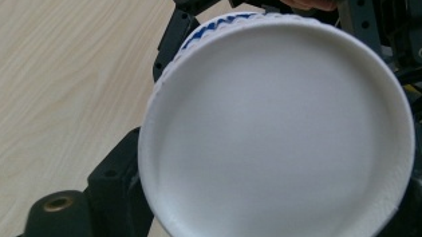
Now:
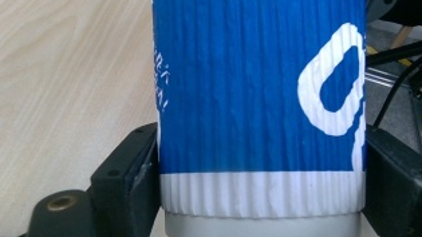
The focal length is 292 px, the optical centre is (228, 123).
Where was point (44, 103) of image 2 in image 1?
[69, 157]
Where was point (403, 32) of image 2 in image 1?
hidden
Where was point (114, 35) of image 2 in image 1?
[130, 91]
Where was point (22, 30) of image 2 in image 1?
[51, 87]
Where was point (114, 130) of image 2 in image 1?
hidden
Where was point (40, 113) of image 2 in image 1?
[66, 166]
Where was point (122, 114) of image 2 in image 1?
hidden
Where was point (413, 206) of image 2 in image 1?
on the gripper
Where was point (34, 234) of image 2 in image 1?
on the gripper
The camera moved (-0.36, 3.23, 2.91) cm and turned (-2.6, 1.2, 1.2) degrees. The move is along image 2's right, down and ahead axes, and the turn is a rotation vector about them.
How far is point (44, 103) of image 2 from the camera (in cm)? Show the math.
In image 1: (69, 157)
Lens distortion: small
With the camera's turn undone = (69, 157) rotated by (2.6, -1.2, -1.2) degrees = (62, 147)
Disparity in y = 147 - 103 = 44 px
Pixels from centre = 147 - 123 = 24 px
Depth = (focal length · move down - pixels from centre · move ahead) / disparity = (292 · 3.23 - 24 · 2.91) / 44 = (943.16 - 69.84) / 44 = 873.32 / 44 = 19.8 cm
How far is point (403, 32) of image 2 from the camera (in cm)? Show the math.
In image 1: hidden, so can't triangulate
Depth ≈ 131.7 cm
